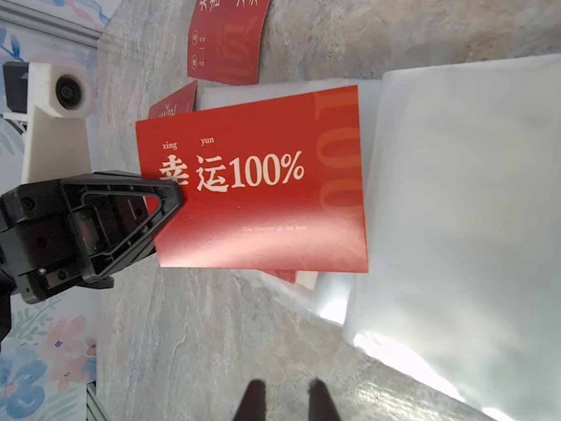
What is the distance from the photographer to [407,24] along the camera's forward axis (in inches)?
7.62

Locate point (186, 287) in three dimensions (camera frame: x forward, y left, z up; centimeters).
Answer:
(40.1, 11.2, -8.5)

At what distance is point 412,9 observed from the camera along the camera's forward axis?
19.1cm

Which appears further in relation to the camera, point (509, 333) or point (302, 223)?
point (302, 223)

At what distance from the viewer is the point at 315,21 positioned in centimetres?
24.9

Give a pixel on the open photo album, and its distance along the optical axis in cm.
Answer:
(558,169), 12.8 cm

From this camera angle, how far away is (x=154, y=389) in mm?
468

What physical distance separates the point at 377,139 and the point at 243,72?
0.589 ft

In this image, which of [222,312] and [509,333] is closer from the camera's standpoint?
[509,333]

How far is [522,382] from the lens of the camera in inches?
5.38

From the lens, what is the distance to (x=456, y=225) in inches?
6.09

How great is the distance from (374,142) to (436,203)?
47mm

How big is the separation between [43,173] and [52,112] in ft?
0.129

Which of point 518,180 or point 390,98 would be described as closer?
point 518,180

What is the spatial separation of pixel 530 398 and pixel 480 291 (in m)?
0.043

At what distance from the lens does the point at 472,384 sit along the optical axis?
5.89 inches

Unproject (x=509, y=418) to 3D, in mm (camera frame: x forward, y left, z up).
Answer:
(139, -99, -83)

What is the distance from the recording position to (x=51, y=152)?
0.234m
